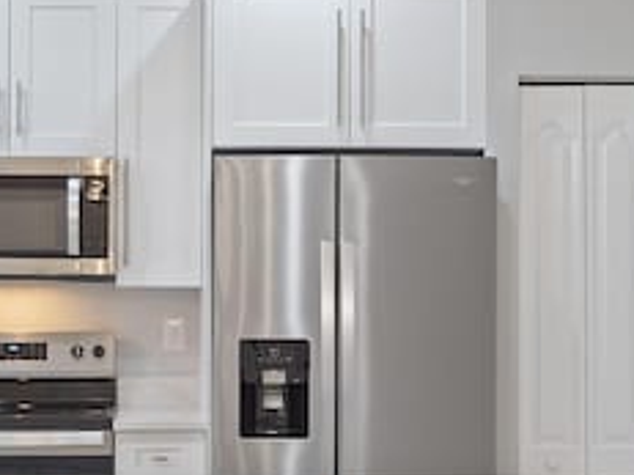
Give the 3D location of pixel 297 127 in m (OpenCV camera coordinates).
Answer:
(-0.06, -0.34, 4.36)

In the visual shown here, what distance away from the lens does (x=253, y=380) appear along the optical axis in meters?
4.13

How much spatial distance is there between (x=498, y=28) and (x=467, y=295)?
2.82 feet

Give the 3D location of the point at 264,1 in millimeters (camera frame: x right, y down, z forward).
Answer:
(-166, -738, 4367)

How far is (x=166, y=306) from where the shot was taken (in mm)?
4835

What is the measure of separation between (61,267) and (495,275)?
4.43 ft

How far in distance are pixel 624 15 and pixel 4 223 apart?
2050 millimetres

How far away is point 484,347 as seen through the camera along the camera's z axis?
4.22 m

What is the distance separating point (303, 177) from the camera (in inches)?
163

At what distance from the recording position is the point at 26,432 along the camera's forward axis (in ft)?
13.6

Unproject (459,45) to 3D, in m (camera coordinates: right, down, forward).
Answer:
(0.44, -0.60, 4.46)

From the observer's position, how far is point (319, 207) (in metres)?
4.14

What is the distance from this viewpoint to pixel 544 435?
14.7 ft

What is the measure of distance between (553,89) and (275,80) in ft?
2.89

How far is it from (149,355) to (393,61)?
1327mm

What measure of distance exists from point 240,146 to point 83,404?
3.51 ft

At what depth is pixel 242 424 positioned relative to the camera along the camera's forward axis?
4.14 m

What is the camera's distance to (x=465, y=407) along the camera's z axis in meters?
4.19
